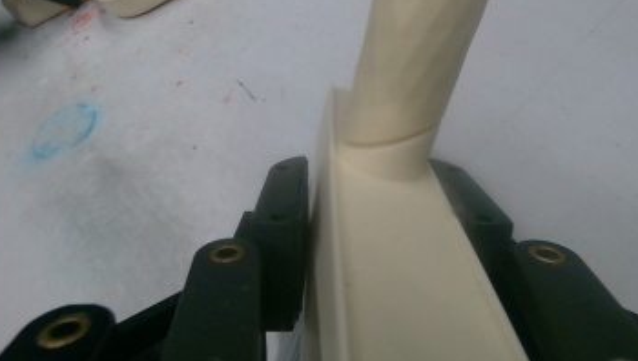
Q: how far apart the spot at column 119, row 303 and the spot at column 281, row 195
Measure in millimeters.
A: 143
Q: Quick one: depth of the spot at column 600, row 0 in millimeters?
A: 205
Q: When you look at this photo, can you tell me which of the two, the spot at column 602, row 17 or the spot at column 223, row 62, is positioned farther away from the camera that took it?
A: spot at column 223, row 62
Q: Checking: how far is the spot at column 119, row 303 from my camera right now in millimeters?
A: 190
Q: Tell me how far into the scene the spot at column 369, row 188 sits, measured from the camera. Measure in millimeters.
A: 90
Q: Estimate the distance from the camera to the spot at column 516, row 174. Measure in millimeters.
A: 170
